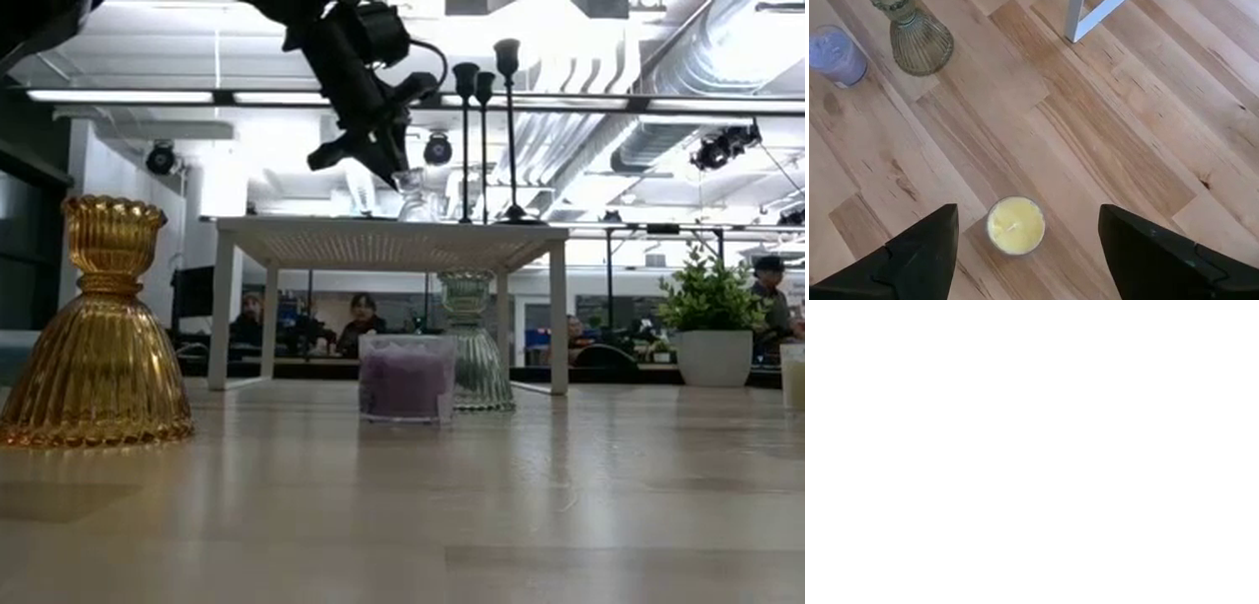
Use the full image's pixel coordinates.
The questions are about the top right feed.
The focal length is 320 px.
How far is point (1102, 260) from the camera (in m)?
0.298
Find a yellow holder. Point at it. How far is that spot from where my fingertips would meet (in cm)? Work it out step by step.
Where the fingertips would meet: pixel (1036, 216), depth ≈ 10.9 cm
Yellow holder: pixel (1015, 225), depth ≈ 27.7 cm
Forward = object depth − fingertip depth = 27.7 − 10.9 = 16.8 cm
Right of the fingertips ≈ -0.2 cm
Down from the fingertips ≈ 3.6 cm
Total distance = √(forward² + right² + down²) = √(16.8² + (-0.2)² + 3.6²) = 17.2 cm
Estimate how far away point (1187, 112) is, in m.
0.322
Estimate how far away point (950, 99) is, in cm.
34.4
